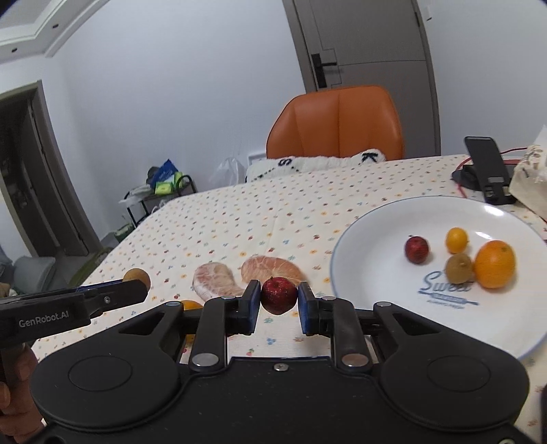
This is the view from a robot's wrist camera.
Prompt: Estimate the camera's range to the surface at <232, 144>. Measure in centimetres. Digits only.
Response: 174.4

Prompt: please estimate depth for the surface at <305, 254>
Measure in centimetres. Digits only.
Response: 28.1

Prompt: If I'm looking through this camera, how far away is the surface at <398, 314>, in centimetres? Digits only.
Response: 8.1

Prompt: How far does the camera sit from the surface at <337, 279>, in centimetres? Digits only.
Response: 18.2

